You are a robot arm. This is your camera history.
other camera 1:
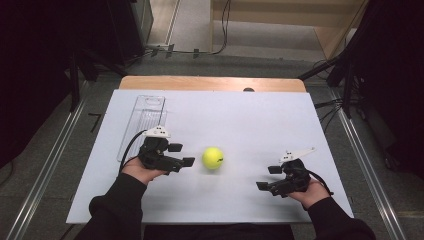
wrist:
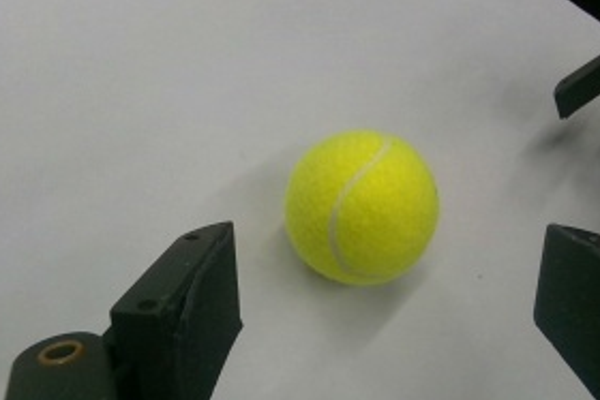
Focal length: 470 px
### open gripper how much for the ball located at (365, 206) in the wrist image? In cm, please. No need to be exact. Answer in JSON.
{"answer_cm": 6}

